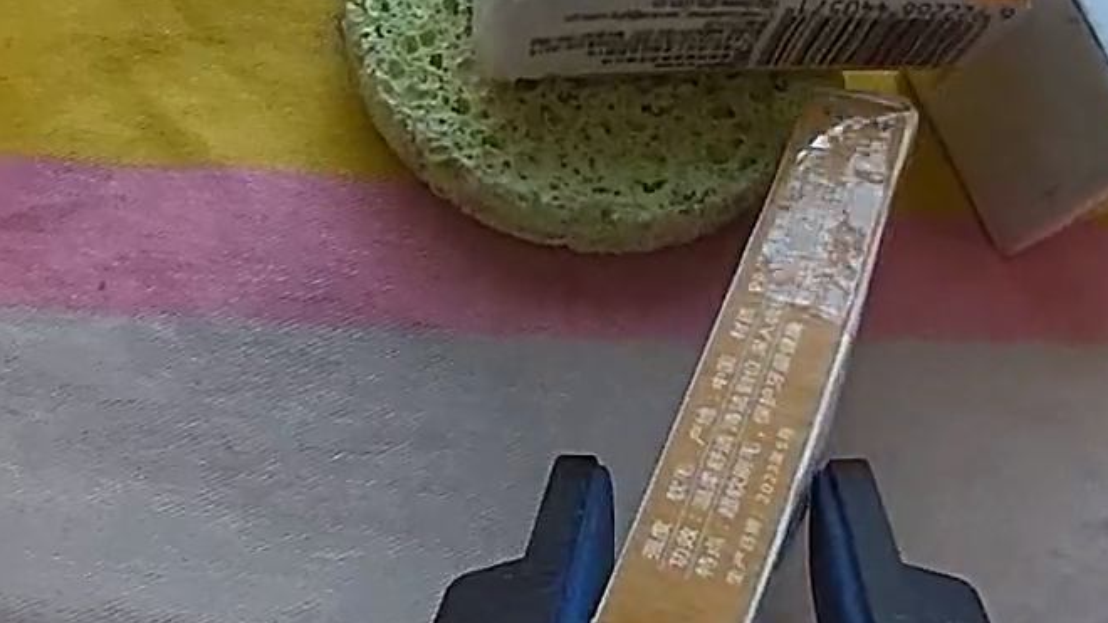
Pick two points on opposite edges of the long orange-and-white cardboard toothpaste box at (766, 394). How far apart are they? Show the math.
Physical size ≈ 1.6 cm
Opposite edges: (696, 368), (831, 419)
Size in pixels = √((831 − 696)² + (419 − 368)²) = 144 px
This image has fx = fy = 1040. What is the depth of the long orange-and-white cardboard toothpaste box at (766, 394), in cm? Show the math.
Depth = focal length × physical size / size in pixels = 1040 × 1.6 / 144 = 11.6 cm
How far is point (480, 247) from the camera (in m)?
0.15
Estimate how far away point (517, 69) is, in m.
0.13
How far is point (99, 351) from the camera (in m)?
0.13
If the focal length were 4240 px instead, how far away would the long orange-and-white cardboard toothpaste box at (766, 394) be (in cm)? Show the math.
Depth = focal length × physical size / size in pixels = 4240 × 1.6 / 144 = 47.1 cm
